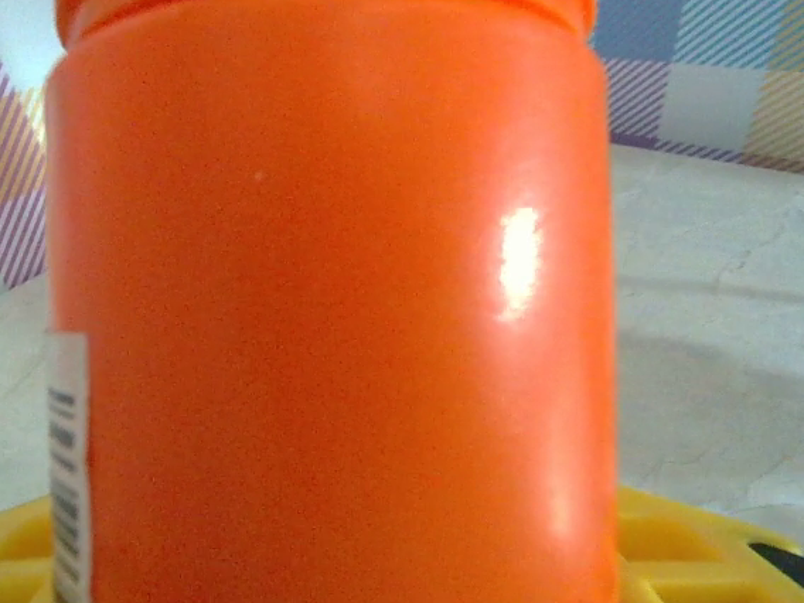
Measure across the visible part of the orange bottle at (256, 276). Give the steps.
True size ≈ 5.4 cm
Endpoints: (51, 276), (610, 276)
Size in pixels = 610 - 51 = 559 px
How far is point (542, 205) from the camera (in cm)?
4.8
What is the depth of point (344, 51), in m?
0.04
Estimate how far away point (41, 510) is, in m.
0.07
